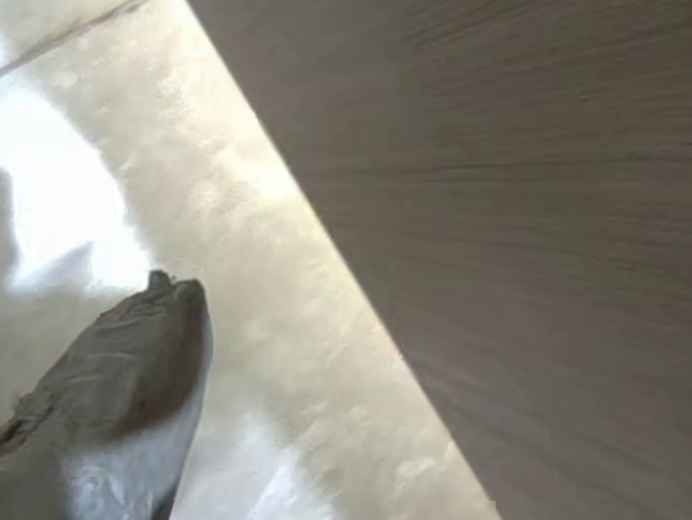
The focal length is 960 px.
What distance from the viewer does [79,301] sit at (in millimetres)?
473

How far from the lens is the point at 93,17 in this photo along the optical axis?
45.4cm

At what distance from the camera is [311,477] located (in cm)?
50.2

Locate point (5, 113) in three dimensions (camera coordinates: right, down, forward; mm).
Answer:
(-145, -61, 454)

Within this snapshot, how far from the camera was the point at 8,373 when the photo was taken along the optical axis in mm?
471

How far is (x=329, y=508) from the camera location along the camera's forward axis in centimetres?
50.6

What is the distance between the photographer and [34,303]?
467 mm

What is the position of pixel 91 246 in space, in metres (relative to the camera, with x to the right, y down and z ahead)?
(-0.114, -0.005, 0.468)

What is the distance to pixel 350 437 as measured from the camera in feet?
1.65

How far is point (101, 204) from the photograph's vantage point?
466 millimetres

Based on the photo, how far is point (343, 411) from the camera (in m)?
0.50

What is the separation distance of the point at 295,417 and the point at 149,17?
0.653 feet

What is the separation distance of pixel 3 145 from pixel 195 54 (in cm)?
9.2

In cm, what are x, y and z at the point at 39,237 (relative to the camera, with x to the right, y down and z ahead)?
(-13.5, -0.8, 46.3)
